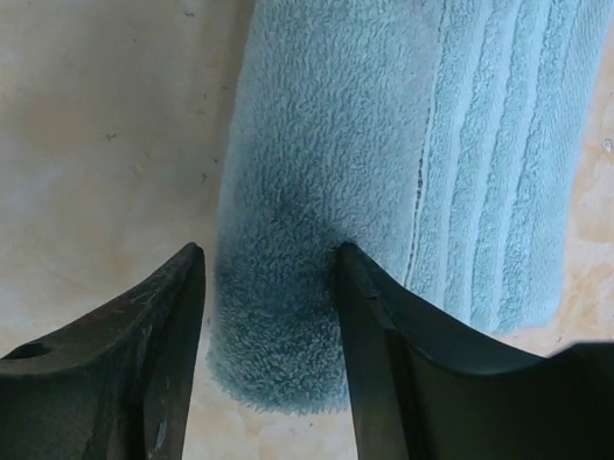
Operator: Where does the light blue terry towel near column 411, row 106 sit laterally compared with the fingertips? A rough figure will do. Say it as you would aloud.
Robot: right by four centimetres
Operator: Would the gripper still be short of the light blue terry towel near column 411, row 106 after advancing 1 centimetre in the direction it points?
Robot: yep
